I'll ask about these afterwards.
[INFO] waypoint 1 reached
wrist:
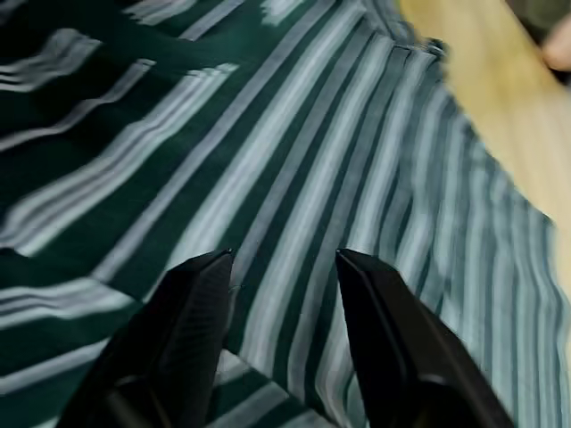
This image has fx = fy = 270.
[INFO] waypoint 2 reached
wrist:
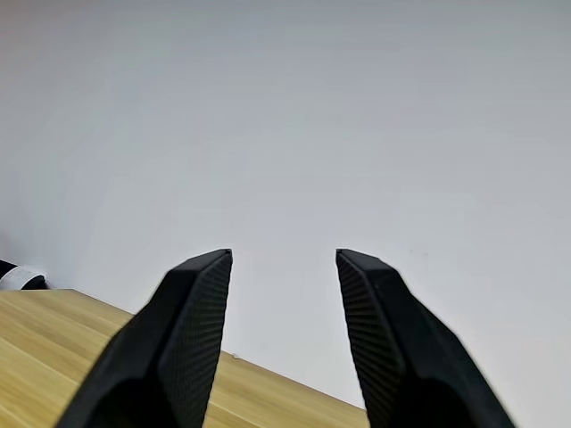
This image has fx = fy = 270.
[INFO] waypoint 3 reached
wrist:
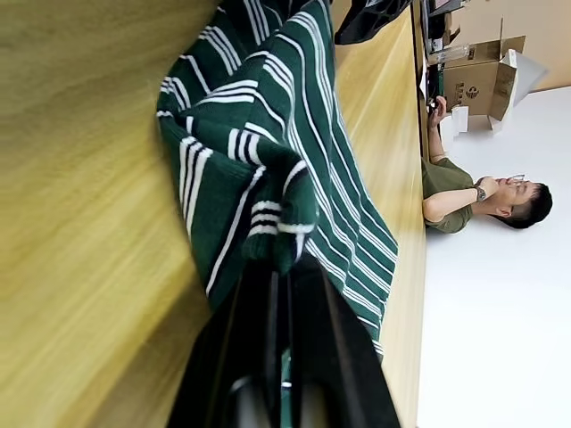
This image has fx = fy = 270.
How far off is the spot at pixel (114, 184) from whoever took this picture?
8.0 cm
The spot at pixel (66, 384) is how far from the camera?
7.0 cm
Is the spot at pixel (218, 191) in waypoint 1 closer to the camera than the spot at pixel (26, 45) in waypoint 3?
No
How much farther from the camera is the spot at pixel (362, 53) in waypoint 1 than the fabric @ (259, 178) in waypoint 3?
14.4 cm
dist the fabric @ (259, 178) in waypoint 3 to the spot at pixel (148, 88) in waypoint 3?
4.6 cm
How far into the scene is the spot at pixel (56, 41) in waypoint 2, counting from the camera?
97.6 cm
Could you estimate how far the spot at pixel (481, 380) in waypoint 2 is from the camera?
5.2 cm
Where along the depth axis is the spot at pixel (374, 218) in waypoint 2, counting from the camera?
67.3 cm
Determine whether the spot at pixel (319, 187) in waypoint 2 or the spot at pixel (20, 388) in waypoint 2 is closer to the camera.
The spot at pixel (20, 388) in waypoint 2
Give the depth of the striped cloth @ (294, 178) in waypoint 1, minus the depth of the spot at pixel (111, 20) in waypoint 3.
7.7 cm
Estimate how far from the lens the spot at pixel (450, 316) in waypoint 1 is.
17.9 cm
